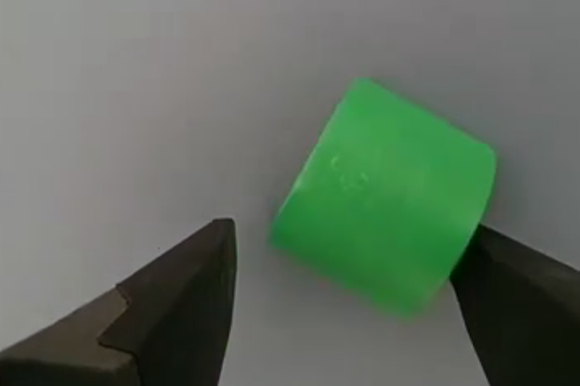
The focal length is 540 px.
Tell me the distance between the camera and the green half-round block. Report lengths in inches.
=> 3.4
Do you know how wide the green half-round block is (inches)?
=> 1.1
